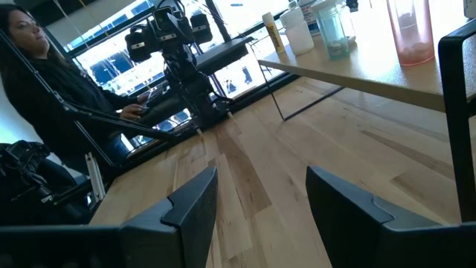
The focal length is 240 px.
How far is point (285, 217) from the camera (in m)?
0.307
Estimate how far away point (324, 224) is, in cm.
8.7
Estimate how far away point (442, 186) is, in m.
0.249
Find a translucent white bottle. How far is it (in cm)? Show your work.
Position in the image: (294, 24)
Endpoints: (285, 31), (306, 24)
Size in pixels = √((306 - 285)² + (31 - 24)²) = 22 px
True size ≈ 3.1 cm
Depth = focal length × true size / size in pixels = 240 × 3.1 / 22 = 33.8 cm
